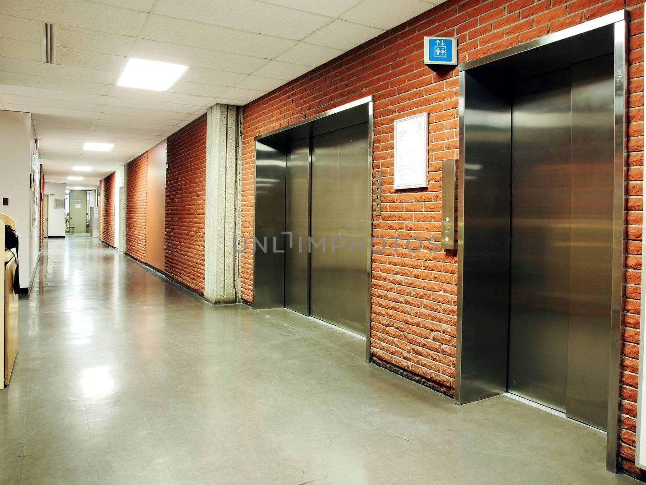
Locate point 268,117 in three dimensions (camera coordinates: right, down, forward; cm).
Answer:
(-71, -163, 621)

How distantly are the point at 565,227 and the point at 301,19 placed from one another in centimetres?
256

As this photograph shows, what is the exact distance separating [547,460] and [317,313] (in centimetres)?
382

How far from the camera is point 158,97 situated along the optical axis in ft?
21.1

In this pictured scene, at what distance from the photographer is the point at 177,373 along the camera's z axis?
393 cm

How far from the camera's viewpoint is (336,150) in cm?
561

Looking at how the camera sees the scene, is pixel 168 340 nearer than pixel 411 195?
No

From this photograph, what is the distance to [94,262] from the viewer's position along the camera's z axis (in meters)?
12.9

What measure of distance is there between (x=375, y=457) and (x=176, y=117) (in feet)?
22.3

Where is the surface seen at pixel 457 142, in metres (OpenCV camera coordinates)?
(0.95, -0.70, 3.31)

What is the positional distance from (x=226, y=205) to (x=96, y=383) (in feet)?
12.3

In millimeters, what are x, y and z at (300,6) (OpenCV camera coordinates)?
(-169, -1781, 3576)

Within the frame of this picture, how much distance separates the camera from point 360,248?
5280mm

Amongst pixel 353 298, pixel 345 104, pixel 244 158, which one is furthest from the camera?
pixel 244 158

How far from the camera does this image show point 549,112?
318 centimetres

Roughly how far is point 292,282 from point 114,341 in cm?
247

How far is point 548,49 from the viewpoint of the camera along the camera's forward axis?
2.82m

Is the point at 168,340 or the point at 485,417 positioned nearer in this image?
the point at 485,417

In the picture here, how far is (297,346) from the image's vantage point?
15.6 feet

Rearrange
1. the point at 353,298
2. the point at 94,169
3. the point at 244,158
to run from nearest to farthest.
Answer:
the point at 353,298 → the point at 244,158 → the point at 94,169

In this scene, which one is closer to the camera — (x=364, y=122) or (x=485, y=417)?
(x=485, y=417)

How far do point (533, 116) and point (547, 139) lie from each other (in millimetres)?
205

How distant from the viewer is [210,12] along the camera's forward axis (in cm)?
372
